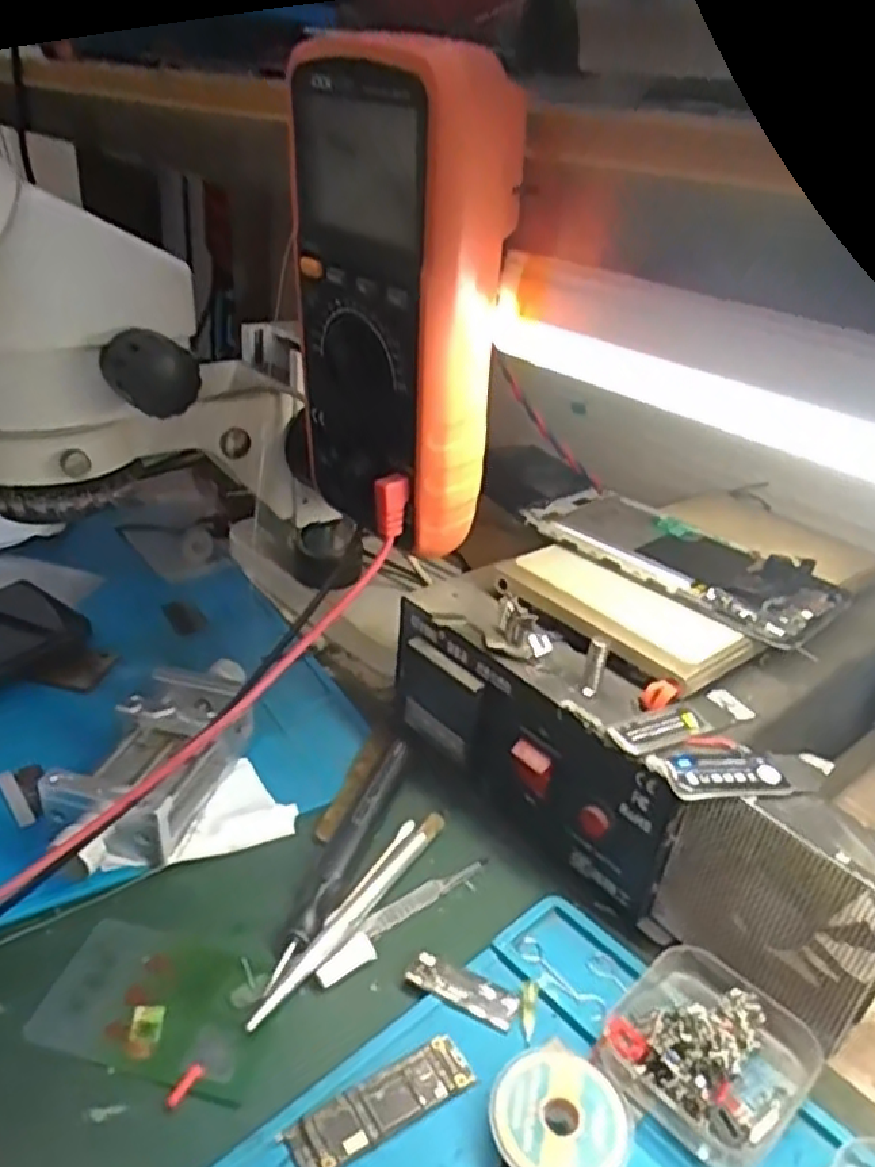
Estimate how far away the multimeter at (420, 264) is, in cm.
32.0
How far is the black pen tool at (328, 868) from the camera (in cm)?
37.0
